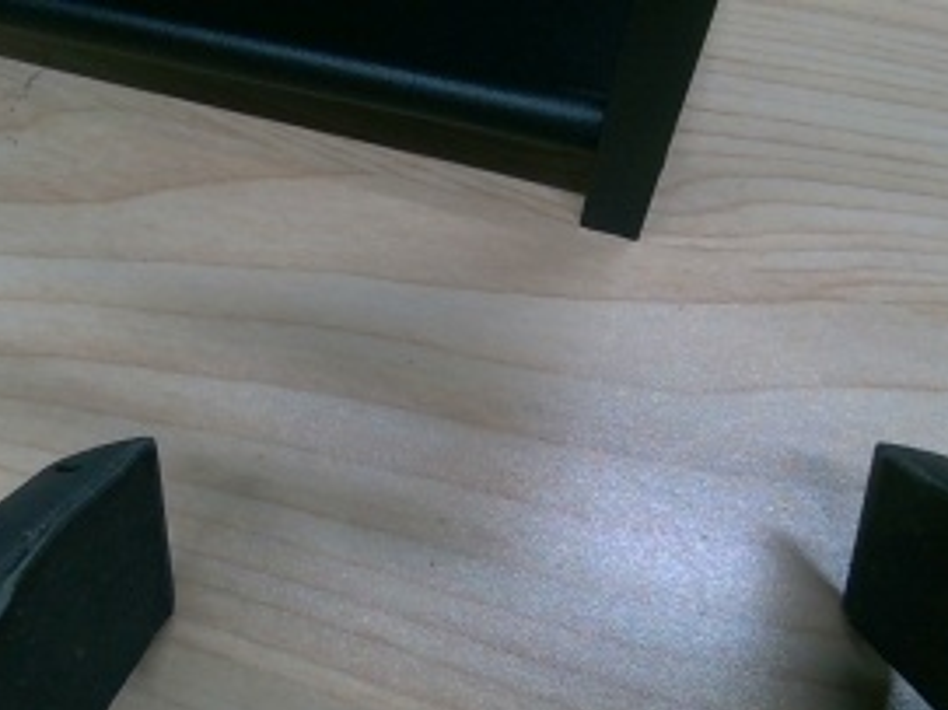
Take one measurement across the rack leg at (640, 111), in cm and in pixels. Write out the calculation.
True size ≈ 1.2 cm
Opposite edges: (610, 104), (677, 121)
Size in the image = √((677 - 610)² + (121 - 104)²) = 69 px
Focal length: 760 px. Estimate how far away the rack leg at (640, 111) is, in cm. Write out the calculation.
Depth = focal length × true size / size in the image = 760 × 1.2 / 69 = 13.2 cm
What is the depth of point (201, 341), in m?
0.149
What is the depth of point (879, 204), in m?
0.164
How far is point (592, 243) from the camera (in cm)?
15.9
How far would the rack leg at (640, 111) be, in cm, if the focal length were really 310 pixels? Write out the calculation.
Depth = focal length × true size / size in the image = 310 × 1.2 / 69 = 5.4 cm
